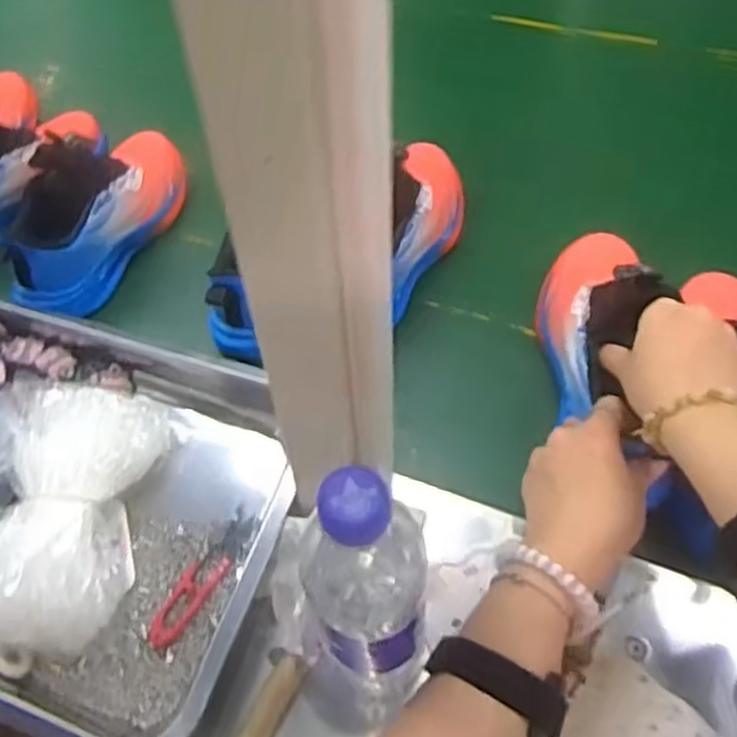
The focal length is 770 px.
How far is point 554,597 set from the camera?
0.427m

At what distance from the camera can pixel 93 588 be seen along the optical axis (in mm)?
495

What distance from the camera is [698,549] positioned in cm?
49.3

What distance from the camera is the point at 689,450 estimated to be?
1.440 ft

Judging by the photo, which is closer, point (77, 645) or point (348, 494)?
point (348, 494)

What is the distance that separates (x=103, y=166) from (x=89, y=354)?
178 mm

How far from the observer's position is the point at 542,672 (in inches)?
16.54

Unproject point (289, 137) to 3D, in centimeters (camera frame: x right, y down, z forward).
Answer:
(-2.6, -7.7, 24.6)

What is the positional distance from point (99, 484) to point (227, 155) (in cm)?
35.3

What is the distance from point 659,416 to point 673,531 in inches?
3.66

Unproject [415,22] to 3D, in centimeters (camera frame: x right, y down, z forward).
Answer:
(6.8, -49.9, 106.2)

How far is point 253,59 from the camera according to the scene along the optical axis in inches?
8.62

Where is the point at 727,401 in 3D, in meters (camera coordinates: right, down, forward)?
(0.200, 0.016, 0.449)

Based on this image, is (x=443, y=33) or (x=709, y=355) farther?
(x=443, y=33)

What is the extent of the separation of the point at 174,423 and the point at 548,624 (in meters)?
0.310

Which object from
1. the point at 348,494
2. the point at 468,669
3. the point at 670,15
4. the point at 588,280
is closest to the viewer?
the point at 348,494

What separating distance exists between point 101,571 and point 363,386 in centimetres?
24.0

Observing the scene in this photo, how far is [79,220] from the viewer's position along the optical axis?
2.134 ft

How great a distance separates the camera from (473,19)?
105.8cm

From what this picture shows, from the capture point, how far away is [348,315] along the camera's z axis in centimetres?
33.9

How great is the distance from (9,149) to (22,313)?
0.595 feet

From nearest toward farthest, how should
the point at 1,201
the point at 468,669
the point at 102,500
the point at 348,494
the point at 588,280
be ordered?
the point at 348,494 < the point at 468,669 < the point at 102,500 < the point at 588,280 < the point at 1,201

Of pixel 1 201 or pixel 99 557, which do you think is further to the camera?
pixel 1 201
